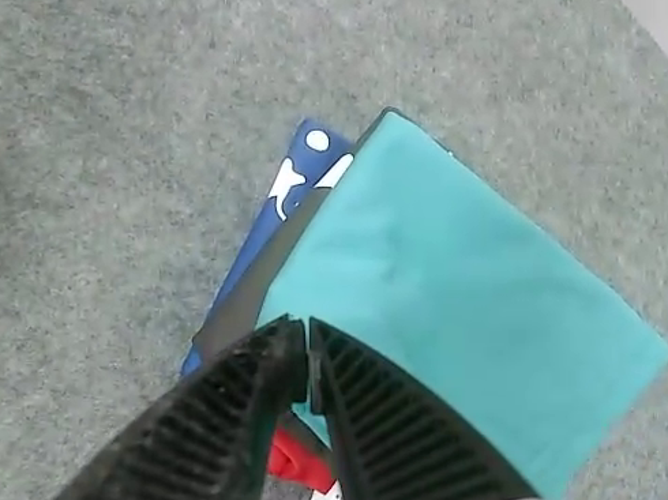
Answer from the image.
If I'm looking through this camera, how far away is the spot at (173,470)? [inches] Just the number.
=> 3.5
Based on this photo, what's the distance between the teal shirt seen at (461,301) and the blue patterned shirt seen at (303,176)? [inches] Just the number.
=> 3.8
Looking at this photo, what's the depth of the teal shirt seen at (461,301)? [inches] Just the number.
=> 10.5
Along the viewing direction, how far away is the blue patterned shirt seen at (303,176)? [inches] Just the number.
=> 11.8
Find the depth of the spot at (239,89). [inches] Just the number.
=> 12.0
